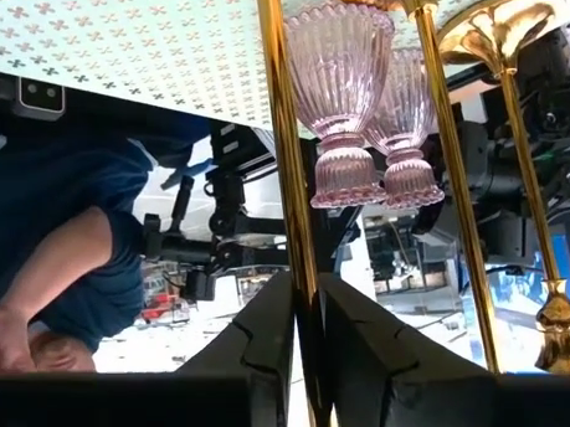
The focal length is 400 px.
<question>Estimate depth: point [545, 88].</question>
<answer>477 millimeters.</answer>
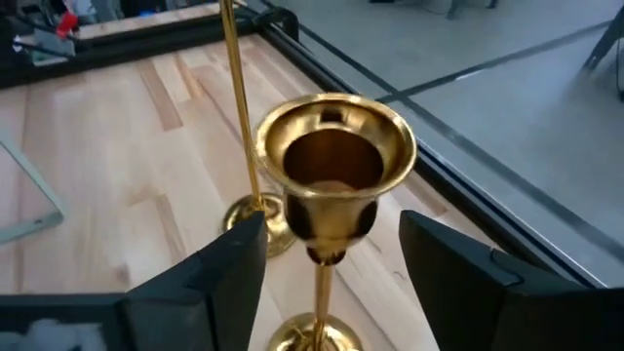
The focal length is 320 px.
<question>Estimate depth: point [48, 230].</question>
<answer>275 millimeters.</answer>
